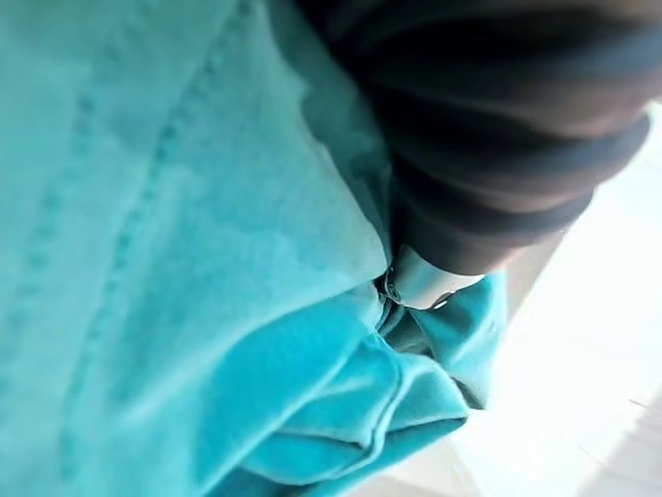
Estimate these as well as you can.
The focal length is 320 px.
Operator: How far apart are the spot at (x=309, y=57) and the spot at (x=257, y=235) in real space, point to point (cm)?
Robot: 4.2 cm
Operator: How far apart are the spot at (x=101, y=35) and the spot at (x=316, y=223) in real space, point to point (cm)?
Robot: 5.3 cm
Operator: How far apart are the spot at (x=179, y=214) and the spot at (x=253, y=163) in real space, point to point (cm)?
Robot: 2.0 cm
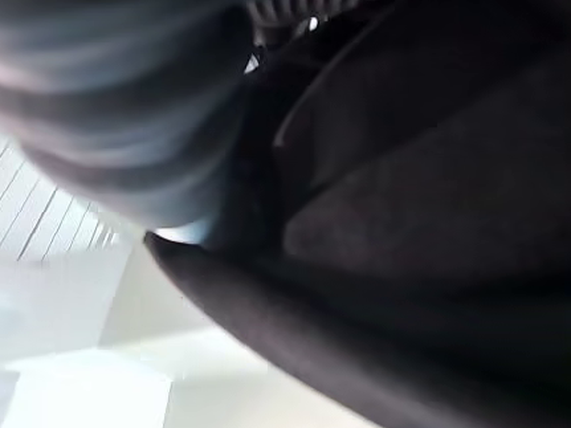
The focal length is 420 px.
Operator: How far apart are the spot at (x=563, y=265) and the spot at (x=192, y=194) in real space, point to point (cm)?
Robot: 9.2 cm
Operator: How far apart are the spot at (x=478, y=353) and the spot at (x=69, y=129) in real space, point to point (cm)?
Robot: 8.5 cm
Operator: How far apart are the spot at (x=41, y=27) and the spot at (x=366, y=298) in real space, point to point (cm)?
Robot: 7.5 cm
